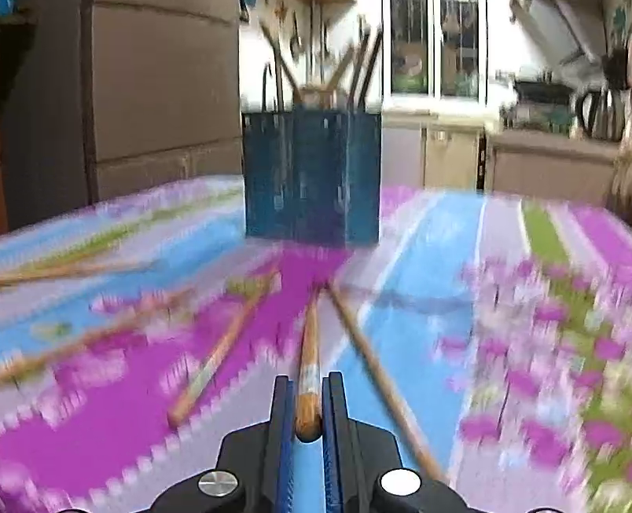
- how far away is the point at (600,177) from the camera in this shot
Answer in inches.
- Roughly 55.4 in from the viewpoint.
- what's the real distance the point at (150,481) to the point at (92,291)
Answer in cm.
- roughly 23.5 cm
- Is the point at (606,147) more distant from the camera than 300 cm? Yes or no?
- No
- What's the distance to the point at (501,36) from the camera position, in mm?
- I'd estimate 3020 mm.
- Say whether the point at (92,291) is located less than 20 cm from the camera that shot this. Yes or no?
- No
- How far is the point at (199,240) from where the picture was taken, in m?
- Its depth is about 0.501 m.
